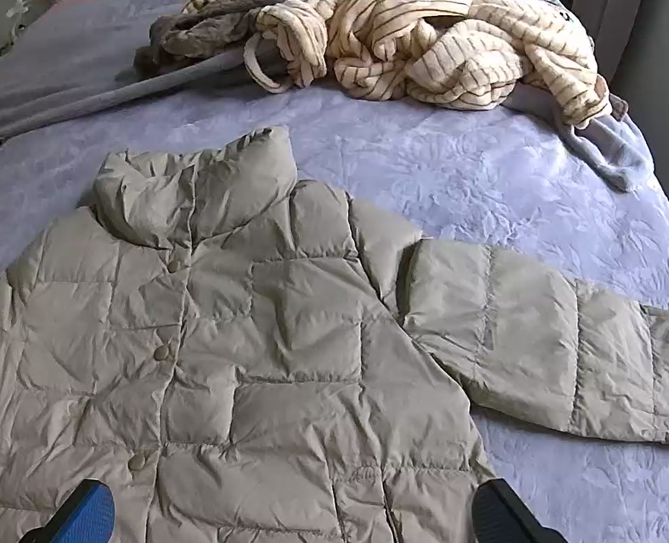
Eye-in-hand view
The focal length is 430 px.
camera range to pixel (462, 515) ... 0.260m.
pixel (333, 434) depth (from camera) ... 0.294m.
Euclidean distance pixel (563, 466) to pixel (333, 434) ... 0.206m.
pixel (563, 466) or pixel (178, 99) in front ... Pixel (563, 466).
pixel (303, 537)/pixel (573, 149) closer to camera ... Pixel (303, 537).
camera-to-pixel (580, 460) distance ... 0.301m.
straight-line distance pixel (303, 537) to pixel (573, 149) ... 0.623m.
